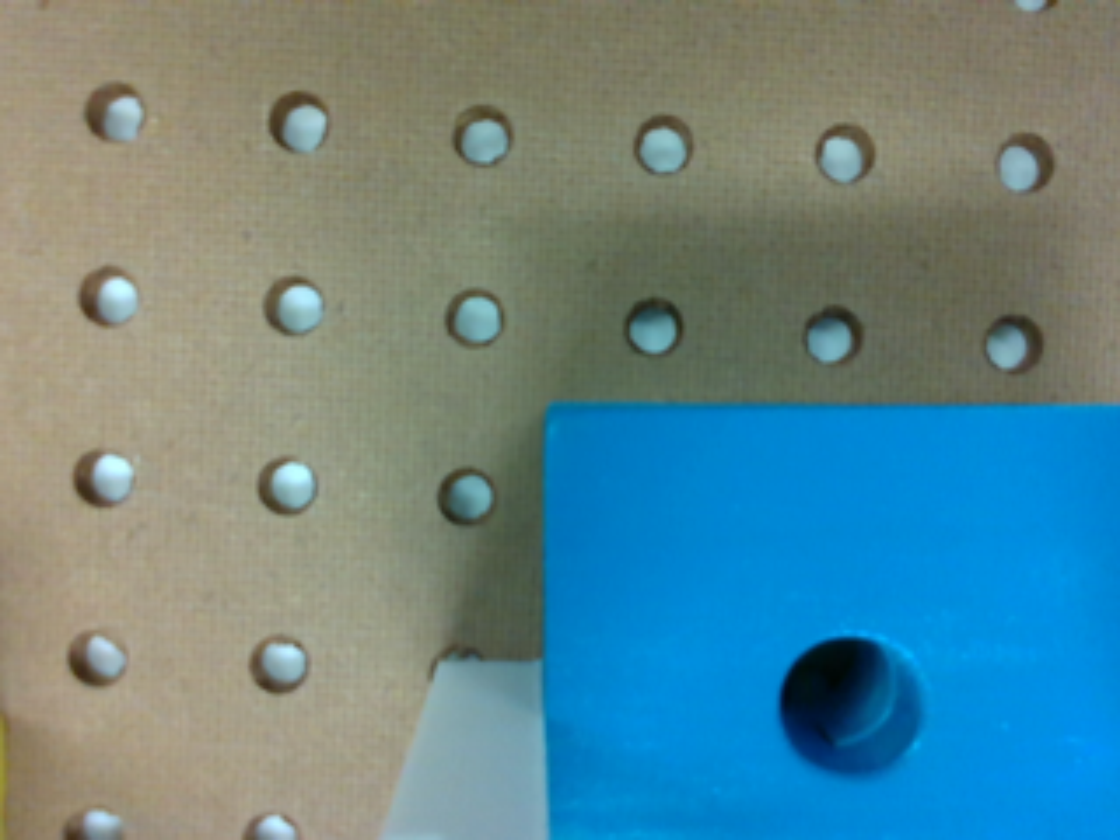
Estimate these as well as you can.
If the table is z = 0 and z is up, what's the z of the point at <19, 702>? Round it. 0 inches
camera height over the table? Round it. 6 inches
